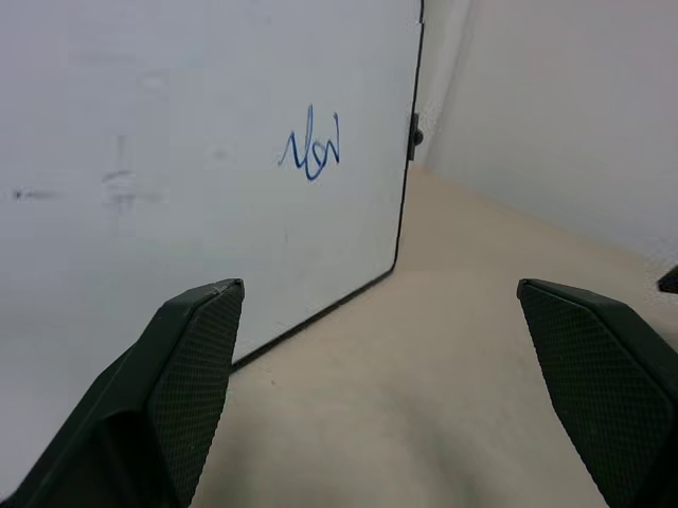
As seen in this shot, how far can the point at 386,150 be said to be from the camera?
0.779 feet

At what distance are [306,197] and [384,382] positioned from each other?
0.093 m

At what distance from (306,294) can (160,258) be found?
9.1 centimetres

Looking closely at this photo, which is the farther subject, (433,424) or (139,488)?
(433,424)

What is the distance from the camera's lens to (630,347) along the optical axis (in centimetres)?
6.7

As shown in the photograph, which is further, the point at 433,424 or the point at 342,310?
the point at 342,310

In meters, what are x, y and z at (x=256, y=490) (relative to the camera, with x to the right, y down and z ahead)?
(-0.027, 0.077, 0.134)

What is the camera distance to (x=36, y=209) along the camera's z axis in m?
0.098

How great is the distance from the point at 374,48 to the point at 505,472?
194mm

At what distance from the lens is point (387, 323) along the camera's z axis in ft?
0.784

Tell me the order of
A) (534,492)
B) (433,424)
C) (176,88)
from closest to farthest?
1. (176,88)
2. (534,492)
3. (433,424)

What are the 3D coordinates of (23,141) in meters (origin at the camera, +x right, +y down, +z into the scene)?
(-0.071, -0.026, 0.093)

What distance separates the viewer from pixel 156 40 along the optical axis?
113 mm

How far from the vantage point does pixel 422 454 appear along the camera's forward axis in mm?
160

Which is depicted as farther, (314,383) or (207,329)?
(314,383)

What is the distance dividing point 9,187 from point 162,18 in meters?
0.060

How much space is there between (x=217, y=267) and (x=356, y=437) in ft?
0.277

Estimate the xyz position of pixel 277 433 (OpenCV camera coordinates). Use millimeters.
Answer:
(-23, 67, 156)

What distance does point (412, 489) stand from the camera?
146 mm

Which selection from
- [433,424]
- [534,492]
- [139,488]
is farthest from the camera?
[433,424]

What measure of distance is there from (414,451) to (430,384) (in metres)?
0.043

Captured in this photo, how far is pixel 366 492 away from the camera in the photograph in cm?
14.1

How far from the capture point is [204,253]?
0.478 feet
